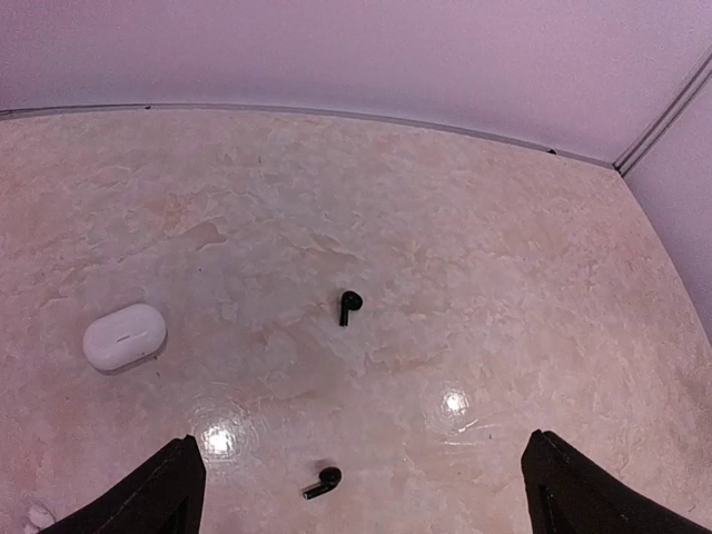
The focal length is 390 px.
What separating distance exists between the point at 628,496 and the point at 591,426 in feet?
1.181

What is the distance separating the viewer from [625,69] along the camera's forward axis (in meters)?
0.509

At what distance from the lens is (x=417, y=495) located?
263mm

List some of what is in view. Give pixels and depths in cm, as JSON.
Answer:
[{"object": "white case", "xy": [125, 336], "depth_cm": 24.5}, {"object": "black earbuds", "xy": [349, 306], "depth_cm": 33.1}]

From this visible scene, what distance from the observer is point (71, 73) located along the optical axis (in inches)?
14.22

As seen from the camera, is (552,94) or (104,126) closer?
(104,126)

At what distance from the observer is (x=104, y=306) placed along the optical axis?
0.888 ft

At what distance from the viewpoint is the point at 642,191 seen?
702mm

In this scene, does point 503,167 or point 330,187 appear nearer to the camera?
point 330,187

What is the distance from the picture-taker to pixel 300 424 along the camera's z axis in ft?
0.889

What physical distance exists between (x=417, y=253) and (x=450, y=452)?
195 millimetres

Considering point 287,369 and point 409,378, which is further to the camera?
point 409,378

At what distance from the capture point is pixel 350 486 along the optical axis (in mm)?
254

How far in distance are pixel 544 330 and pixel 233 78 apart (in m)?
0.476

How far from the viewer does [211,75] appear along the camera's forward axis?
432 millimetres

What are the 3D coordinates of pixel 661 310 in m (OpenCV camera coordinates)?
(0.475, 0.068, 0.484)

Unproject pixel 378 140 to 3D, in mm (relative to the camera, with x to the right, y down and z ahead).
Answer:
(27, -160, 479)

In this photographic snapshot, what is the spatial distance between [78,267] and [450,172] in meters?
0.429
